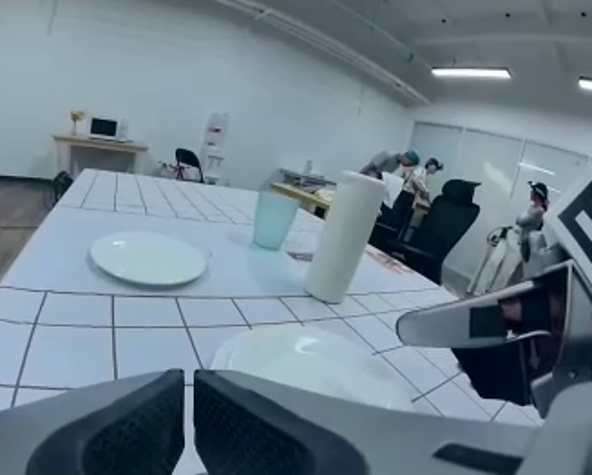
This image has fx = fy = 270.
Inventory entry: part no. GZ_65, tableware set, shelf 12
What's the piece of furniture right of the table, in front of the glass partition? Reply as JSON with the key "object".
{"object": "black office chair"}
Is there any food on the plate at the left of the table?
No, that plate is empty.
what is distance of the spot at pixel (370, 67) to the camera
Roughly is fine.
4.3 meters
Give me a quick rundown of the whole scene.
A gripper is over a white table with a grid pattern, holding two pale plates, a teal cup and a tall white cylinder. Behind it is a white-walled room with a small desk on the left, and a black office chair and a few people on the right. Strip lights are on along the ceiling.
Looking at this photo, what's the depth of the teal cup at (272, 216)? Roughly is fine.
0.5 meters
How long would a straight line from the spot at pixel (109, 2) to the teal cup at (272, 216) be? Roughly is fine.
4.0 meters
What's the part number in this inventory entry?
The part number is GZ_65.
